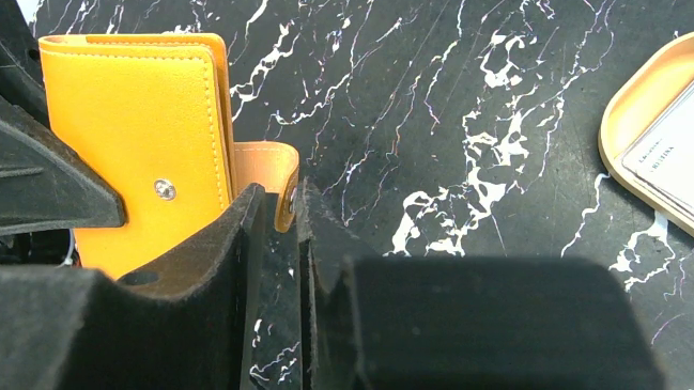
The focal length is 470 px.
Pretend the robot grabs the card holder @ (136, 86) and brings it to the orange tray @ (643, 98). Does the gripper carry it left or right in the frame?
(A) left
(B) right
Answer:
B
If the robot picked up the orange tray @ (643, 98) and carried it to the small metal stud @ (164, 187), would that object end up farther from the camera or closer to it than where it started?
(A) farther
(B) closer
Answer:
B
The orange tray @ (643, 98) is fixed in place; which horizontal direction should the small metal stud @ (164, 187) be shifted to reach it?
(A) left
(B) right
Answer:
B
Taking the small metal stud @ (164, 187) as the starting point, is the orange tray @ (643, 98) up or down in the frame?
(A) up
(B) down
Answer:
A
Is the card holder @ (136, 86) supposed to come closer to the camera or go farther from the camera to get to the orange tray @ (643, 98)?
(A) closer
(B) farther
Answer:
B
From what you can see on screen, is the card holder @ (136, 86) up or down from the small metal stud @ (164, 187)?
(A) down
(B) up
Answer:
B
